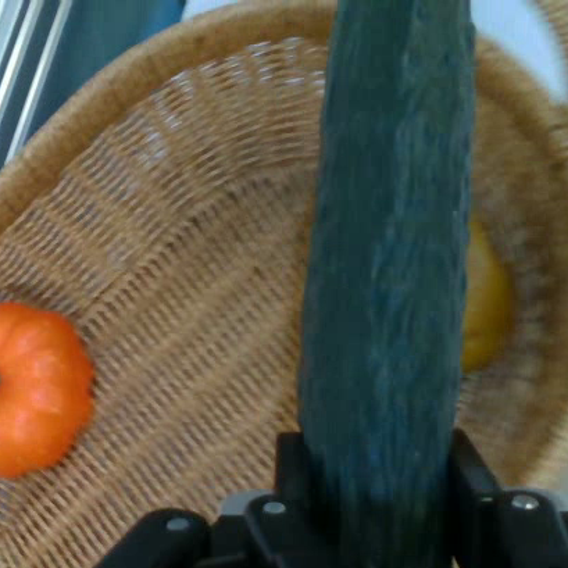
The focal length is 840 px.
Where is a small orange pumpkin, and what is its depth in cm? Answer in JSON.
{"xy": [7, 386], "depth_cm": 38.1}
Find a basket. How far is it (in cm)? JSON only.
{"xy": [188, 167], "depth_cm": 42.0}
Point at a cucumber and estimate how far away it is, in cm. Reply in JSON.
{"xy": [388, 249], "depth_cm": 15.9}
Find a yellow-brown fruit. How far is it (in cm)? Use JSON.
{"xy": [486, 299], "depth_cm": 32.2}
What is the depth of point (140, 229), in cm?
42.7
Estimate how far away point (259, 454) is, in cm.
38.6
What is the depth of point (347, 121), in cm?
17.0
